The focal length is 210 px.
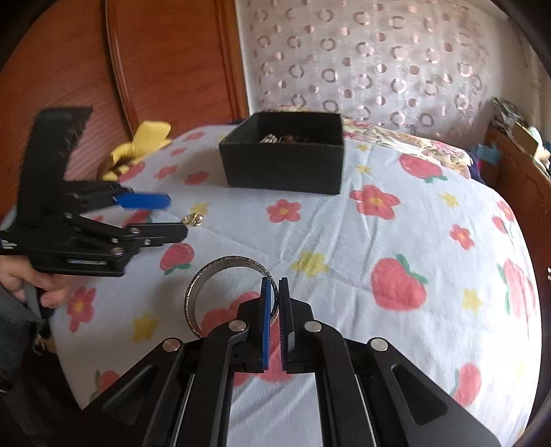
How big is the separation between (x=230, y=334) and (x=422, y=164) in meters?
0.338

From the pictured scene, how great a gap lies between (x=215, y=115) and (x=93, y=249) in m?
1.225

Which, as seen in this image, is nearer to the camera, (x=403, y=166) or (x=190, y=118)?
(x=403, y=166)

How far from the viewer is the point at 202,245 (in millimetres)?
183

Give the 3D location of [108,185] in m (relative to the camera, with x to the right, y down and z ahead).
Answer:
(-0.171, -0.048, 0.165)

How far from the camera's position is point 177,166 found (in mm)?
307

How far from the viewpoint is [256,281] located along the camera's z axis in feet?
0.503

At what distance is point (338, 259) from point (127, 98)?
0.944m

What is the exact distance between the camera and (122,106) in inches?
22.72

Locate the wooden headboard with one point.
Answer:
(165, 62)

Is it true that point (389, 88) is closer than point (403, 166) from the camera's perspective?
No

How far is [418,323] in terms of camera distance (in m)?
0.113

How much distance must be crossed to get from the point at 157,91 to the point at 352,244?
101.5cm

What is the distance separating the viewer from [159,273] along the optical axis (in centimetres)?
16.4

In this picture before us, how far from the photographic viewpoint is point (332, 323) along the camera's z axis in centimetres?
12.6

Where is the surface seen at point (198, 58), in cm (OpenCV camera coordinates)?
(-40.1, -91.3, 78.4)

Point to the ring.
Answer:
(194, 219)

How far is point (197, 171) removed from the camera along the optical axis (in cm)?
28.5

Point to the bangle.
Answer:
(224, 263)

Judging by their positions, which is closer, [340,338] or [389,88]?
[340,338]
